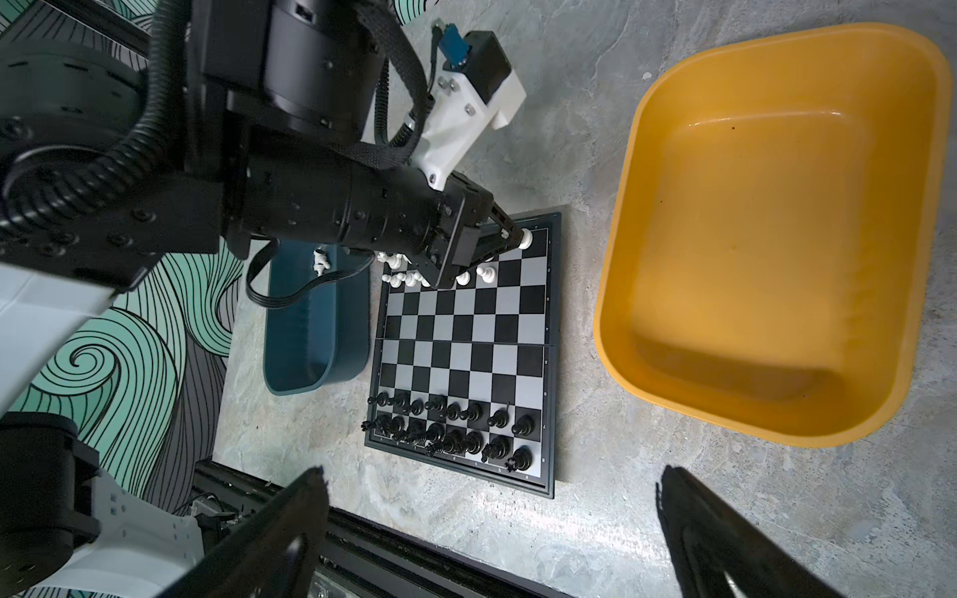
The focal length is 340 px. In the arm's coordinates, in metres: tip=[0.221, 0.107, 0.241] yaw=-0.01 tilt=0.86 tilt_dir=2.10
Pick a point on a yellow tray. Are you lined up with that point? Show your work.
Yellow tray: pixel (769, 256)
Going straight down, the gripper lands at: (626, 416)
Offset right in the image: about 0.116 m
Offset up in the image: about 0.115 m
Image right, in the arm's axes = (cos(yaw), sin(yaw)) = (cos(-0.01), sin(-0.01)) = (1.000, -0.010)
Image up, in the arm's axes = (-sin(yaw), cos(yaw)) = (0.010, 1.000)
Move = offset right * image right + offset up * image up = 0.116 * (1.000, -0.010) + 0.115 * (0.010, 1.000) = (0.117, 0.114) m
Goal = tip + move = (0.221, 0.107) + (0.117, 0.114) = (0.338, 0.221) m
Length of the move = sqrt(0.117^2 + 0.114^2) = 0.163 m
Lined up (within 0.02 m)? 0.163 >= 0.02, so no
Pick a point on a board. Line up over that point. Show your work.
Board: pixel (466, 343)
Going straight down, the gripper lands at: (626, 416)
Offset right in the image: about -0.154 m
Offset up in the image: about 0.065 m
Image right, in the arm's axes = (cos(yaw), sin(yaw)) = (cos(-0.01), sin(-0.01)) = (1.000, -0.010)
Image up, in the arm's axes = (-sin(yaw), cos(yaw)) = (0.010, 1.000)
Move = offset right * image right + offset up * image up = -0.154 * (1.000, -0.010) + 0.065 * (0.010, 1.000) = (-0.153, 0.067) m
Goal = tip + move = (0.221, 0.107) + (-0.153, 0.067) = (0.068, 0.174) m
Length of the move = sqrt((-0.153)^2 + 0.067^2) = 0.167 m
Already lined up (within 0.02 m)? 0.167 >= 0.02, so no
